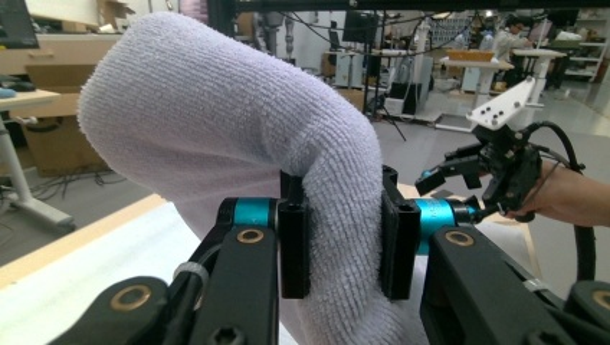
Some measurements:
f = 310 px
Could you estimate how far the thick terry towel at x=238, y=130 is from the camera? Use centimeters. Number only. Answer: 9.0
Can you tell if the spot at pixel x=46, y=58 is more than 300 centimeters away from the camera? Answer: no
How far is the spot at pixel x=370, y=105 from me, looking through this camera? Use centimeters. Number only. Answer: 309.9
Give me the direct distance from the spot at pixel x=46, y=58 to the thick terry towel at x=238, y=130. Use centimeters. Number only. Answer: 267.7
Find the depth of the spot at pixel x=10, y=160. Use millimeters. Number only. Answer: 1500
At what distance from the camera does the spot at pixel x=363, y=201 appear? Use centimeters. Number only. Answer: 8.3
